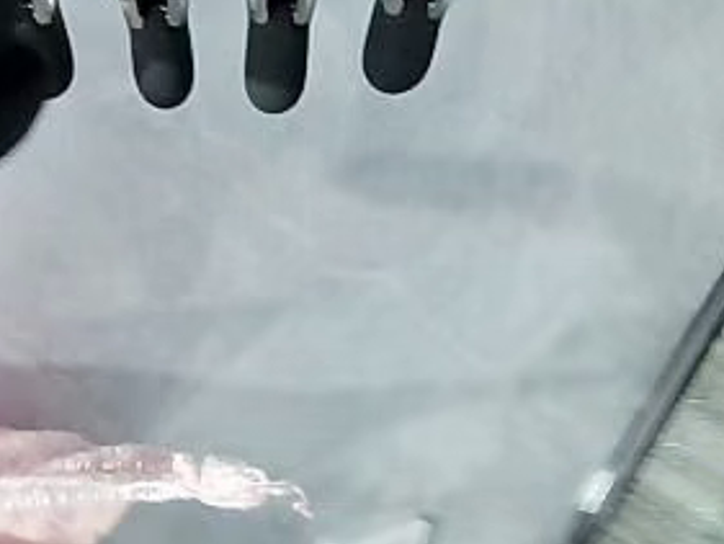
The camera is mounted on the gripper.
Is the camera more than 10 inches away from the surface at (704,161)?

Yes.

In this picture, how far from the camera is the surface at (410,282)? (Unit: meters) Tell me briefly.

The distance from the camera to the surface at (410,282) is 0.412 meters.

